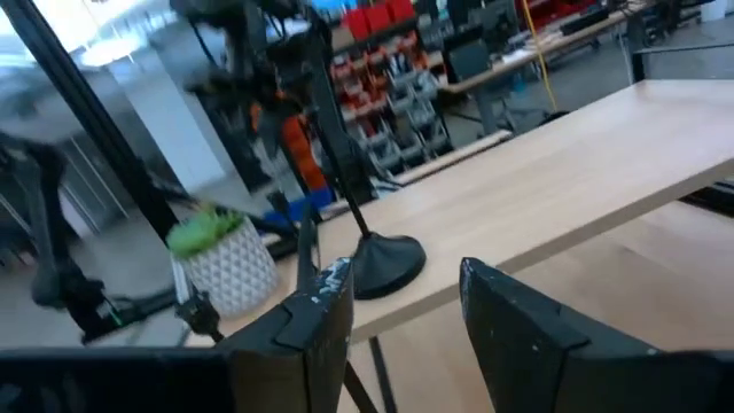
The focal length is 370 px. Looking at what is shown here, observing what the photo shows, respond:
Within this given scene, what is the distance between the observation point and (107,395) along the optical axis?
0.04 m

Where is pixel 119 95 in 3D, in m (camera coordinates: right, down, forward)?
(-2.708, -1.236, 4.025)

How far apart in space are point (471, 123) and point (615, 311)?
128.41 inches

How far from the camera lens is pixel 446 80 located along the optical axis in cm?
231.1

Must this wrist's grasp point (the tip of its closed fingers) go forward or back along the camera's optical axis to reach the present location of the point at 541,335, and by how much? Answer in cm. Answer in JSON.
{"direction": "back", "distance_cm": 4.6}

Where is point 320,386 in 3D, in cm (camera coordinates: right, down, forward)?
(-0.9, 3.3, 7.0)

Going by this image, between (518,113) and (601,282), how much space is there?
3419mm

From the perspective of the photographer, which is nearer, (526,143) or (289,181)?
(526,143)

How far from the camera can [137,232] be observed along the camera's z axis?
4275 millimetres

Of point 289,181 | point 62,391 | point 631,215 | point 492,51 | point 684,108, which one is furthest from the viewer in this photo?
point 289,181

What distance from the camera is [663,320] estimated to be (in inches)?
12.41

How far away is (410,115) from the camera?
2.32 metres

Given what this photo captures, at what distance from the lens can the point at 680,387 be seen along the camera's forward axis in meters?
0.04

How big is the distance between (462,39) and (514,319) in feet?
7.72

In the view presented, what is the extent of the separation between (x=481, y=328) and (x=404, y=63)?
93.99 inches

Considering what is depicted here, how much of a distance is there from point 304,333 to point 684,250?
0.45m

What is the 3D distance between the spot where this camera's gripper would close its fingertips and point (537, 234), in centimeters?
17.0

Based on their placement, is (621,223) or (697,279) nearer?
(621,223)

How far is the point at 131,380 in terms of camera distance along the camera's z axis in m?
0.04

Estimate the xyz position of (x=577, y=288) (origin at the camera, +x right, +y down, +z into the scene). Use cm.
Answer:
(21.7, 8.2, 38.5)

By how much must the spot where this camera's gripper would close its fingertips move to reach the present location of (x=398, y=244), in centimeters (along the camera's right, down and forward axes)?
(1.1, 0.8, 16.6)

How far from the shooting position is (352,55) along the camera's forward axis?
229.5 cm

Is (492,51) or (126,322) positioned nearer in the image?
(126,322)

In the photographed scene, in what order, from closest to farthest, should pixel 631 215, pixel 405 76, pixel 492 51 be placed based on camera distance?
1. pixel 631 215
2. pixel 405 76
3. pixel 492 51

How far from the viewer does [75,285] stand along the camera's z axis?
0.72 m

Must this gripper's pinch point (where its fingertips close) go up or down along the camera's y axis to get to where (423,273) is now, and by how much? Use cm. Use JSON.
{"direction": "down", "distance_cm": 2.6}

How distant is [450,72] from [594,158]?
2.10 metres
